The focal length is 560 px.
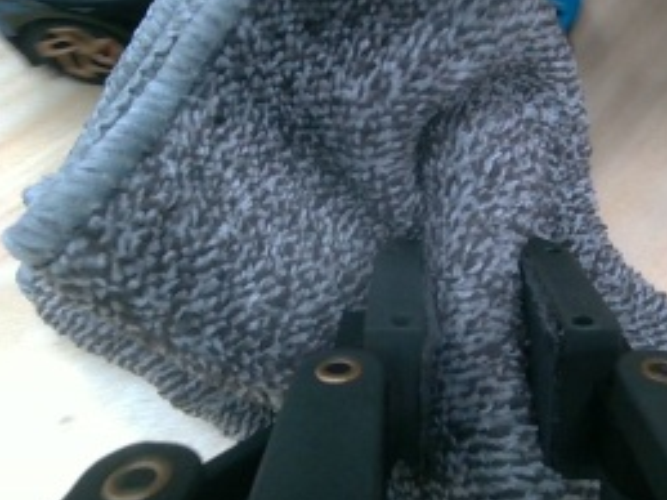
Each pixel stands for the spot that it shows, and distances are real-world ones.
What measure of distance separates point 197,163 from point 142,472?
0.035 meters

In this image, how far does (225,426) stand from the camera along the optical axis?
3.82 inches

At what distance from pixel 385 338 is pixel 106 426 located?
0.073 metres

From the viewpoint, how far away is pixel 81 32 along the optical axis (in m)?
0.122

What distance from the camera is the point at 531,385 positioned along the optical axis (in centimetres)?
7.4

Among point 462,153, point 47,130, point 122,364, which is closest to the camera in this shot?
point 462,153

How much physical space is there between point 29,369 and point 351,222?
2.97 inches

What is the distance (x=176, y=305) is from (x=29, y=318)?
0.066m

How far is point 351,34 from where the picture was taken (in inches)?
3.04

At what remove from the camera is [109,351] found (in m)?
0.111

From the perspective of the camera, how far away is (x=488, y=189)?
83mm

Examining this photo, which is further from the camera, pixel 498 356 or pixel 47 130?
pixel 47 130

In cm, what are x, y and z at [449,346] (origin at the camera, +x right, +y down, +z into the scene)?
(1.6, 1.3, 7.6)

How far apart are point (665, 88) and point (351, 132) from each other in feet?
0.376

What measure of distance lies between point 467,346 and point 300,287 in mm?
24

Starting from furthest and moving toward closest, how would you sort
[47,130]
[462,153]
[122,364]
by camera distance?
[47,130] > [122,364] > [462,153]

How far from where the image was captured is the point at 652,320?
0.291 feet

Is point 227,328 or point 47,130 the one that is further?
point 47,130

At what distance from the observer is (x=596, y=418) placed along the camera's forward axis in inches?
2.59

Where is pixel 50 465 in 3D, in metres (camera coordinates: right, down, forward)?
(-0.052, 0.040, 0.112)

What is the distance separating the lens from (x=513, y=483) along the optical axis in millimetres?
70

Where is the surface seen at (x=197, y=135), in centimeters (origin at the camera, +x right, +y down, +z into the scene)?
(-1.6, -1.4, 7.2)
